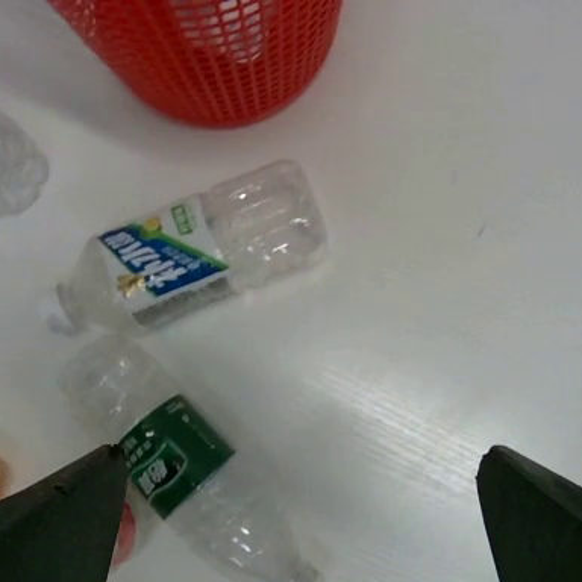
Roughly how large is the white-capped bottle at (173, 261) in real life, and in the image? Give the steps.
Real size: about 19.4 cm
Edges: (41, 314), (315, 205)
Apparent size = sqrt((315 - 41)^2 + (314 - 205)^2) = 295 px
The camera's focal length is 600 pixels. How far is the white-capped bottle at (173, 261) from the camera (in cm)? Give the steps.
Depth = focal length * real size / apparent size = 600 * 19.4 / 295 = 39.5 cm
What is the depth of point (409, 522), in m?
0.420
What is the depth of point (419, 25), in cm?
44.8
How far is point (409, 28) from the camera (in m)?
0.448
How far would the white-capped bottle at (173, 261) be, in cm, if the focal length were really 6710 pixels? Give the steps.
Depth = focal length * real size / apparent size = 6710 * 19.4 / 295 = 441.3 cm
